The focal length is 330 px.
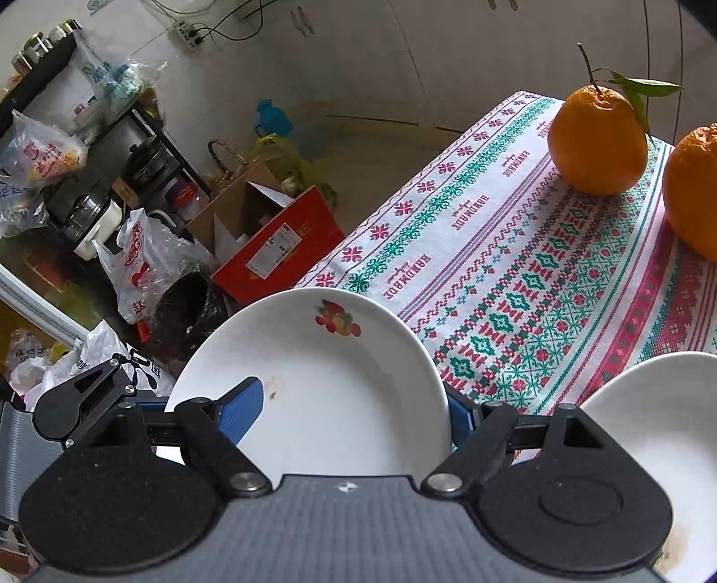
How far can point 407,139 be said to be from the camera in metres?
1.246

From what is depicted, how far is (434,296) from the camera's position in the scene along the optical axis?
0.203 meters

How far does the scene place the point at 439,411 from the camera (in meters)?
0.113

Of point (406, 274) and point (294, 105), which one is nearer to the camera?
point (406, 274)

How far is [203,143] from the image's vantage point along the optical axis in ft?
4.384

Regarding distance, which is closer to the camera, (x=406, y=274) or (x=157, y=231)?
(x=406, y=274)

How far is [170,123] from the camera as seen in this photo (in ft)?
3.924

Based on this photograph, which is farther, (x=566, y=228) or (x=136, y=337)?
(x=136, y=337)

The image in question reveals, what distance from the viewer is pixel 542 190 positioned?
21.0 centimetres

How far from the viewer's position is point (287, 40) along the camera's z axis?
111.6 centimetres

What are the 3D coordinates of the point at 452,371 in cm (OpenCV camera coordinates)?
(5.8, 3.5, 17.4)

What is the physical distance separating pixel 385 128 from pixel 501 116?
1160 millimetres

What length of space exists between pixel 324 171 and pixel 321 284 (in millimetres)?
1285

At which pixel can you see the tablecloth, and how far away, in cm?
(515, 269), 18.9 cm

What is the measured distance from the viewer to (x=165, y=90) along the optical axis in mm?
1091

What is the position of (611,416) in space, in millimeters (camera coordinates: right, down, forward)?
(116, 48, 106)

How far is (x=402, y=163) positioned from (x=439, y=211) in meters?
1.104

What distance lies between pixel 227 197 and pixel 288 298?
0.841 meters
